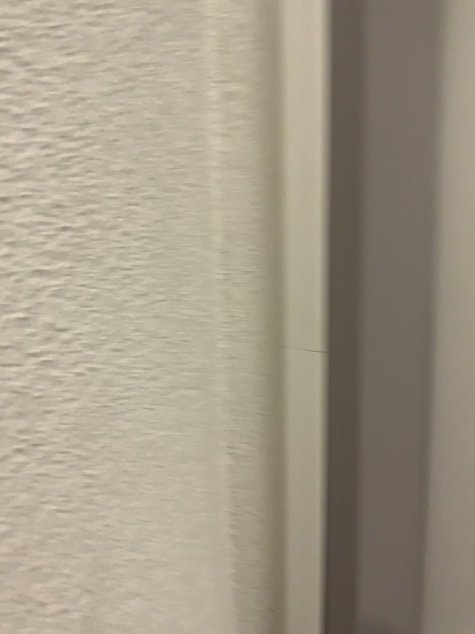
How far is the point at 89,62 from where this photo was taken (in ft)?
0.86

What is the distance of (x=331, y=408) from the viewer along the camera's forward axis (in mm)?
422

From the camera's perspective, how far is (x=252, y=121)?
44cm

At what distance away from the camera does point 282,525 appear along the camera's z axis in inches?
19.3

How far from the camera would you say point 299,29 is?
1.25 ft

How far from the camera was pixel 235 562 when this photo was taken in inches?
20.4

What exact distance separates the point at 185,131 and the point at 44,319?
21 cm

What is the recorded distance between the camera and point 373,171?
18.5 inches

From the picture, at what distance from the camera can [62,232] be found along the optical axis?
0.24 meters

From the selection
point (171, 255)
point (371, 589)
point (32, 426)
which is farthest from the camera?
point (371, 589)

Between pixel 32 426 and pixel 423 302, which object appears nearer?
pixel 32 426

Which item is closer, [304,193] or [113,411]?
[113,411]

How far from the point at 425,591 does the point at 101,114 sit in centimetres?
55

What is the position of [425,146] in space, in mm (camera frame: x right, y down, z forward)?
(161, -139, 450)

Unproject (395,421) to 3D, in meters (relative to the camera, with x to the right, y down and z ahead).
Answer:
(0.14, 0.10, 0.47)

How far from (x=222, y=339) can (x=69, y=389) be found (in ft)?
0.73

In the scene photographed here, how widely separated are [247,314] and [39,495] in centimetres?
27

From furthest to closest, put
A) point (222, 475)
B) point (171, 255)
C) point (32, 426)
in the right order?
point (222, 475) → point (171, 255) → point (32, 426)

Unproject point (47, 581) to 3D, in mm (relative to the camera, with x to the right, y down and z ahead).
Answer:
(-79, 114, 222)

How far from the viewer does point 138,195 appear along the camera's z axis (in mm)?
317

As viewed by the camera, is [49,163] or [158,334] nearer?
[49,163]

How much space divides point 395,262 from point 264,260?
11 centimetres

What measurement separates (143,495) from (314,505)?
0.18 m
